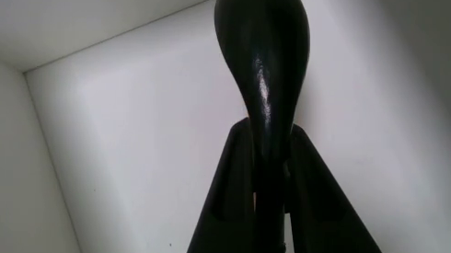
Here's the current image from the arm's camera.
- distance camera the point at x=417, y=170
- Around 17.3 cm.
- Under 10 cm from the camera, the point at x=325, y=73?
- no
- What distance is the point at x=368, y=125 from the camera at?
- Depth: 18.1 cm.
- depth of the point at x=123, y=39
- 20.5 cm or so.
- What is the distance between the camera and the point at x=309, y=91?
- Approximately 18.6 cm.
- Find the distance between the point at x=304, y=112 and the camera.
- Maybe 18.5 cm.
